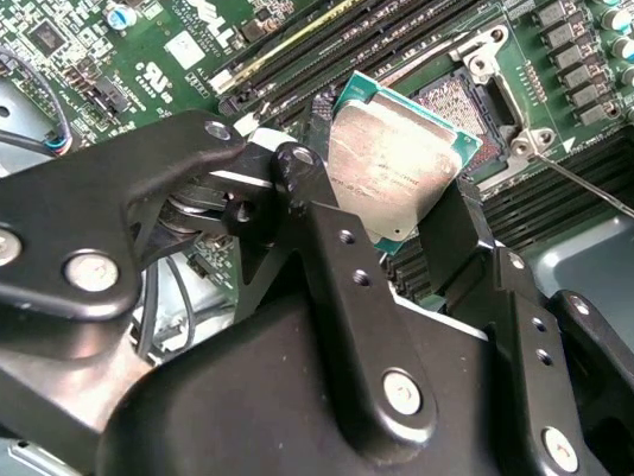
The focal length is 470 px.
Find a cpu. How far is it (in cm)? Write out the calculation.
Pixel: (393, 160)
Opposite edges: (329, 137), (438, 198)
Size in the image = sqrt((438 - 329)^2 + (198 - 137)^2) = 125 px
Real size: about 4.0 cm
Distance from the camera = focal length * real size / size in the image = 470 * 4.0 / 125 = 15.0 cm
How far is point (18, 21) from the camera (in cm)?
19.3
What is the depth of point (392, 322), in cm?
7.5
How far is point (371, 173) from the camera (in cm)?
14.4
